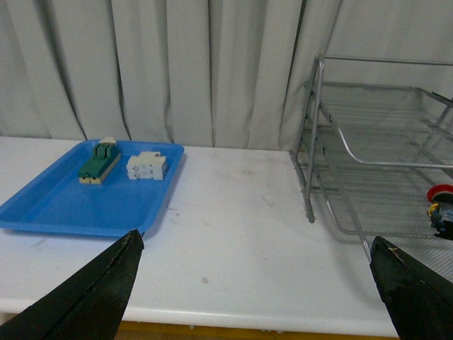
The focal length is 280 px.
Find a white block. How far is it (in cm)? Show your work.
Position in the image: (146, 167)
Edge pixels: (127, 165), (166, 166)
Apparent size = √((166 - 127)² + (166 - 165)²) = 39 px
True size ≈ 8.2 cm
Distance = focal length × true size / apparent size = 280 × 8.2 / 39 = 58.9 cm
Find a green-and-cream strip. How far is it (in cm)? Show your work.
Position in the image: (98, 163)
Edge pixels: (91, 156), (110, 171)
Apparent size = √((110 - 91)² + (171 - 156)²) = 24 px
True size ≈ 5.4 cm
Distance = focal length × true size / apparent size = 280 × 5.4 / 24 = 63.0 cm
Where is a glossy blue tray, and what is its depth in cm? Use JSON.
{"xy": [50, 210], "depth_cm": 52.1}
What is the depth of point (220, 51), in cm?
60.8
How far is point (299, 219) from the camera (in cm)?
51.7
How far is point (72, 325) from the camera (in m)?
0.06
